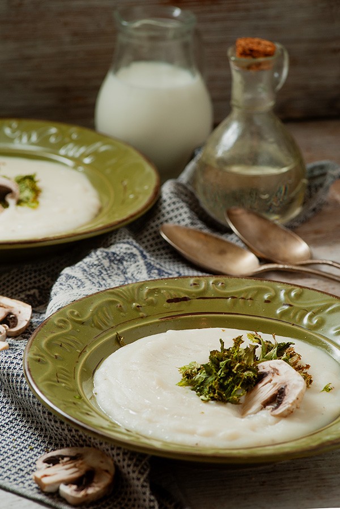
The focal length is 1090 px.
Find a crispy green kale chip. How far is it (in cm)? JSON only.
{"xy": [237, 369], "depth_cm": 66.7}
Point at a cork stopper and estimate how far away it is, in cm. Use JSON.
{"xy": [254, 47], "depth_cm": 87.8}
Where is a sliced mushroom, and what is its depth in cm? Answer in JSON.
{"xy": [75, 474], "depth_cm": 64.3}
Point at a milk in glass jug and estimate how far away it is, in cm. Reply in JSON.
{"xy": [156, 87], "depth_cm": 99.6}
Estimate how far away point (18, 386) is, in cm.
70.7
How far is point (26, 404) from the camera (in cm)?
70.3
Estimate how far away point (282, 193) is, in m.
0.914
